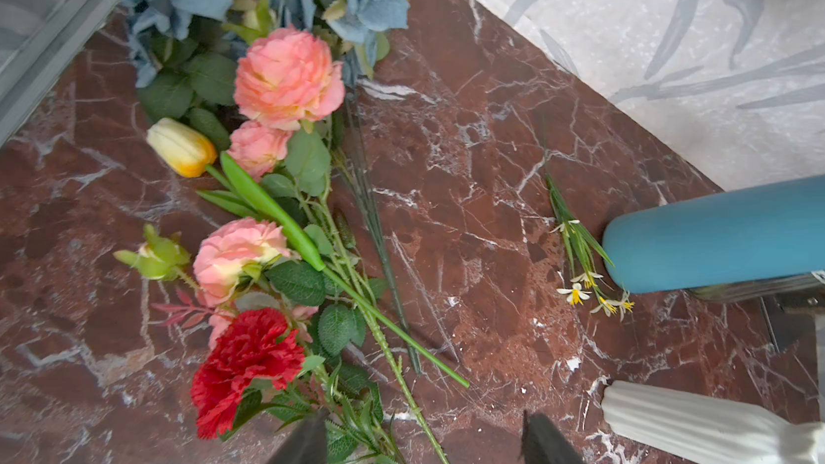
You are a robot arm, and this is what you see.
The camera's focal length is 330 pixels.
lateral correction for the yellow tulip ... left
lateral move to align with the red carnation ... left: 104 millimetres
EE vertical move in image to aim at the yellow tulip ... up
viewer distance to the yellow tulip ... 251 millimetres
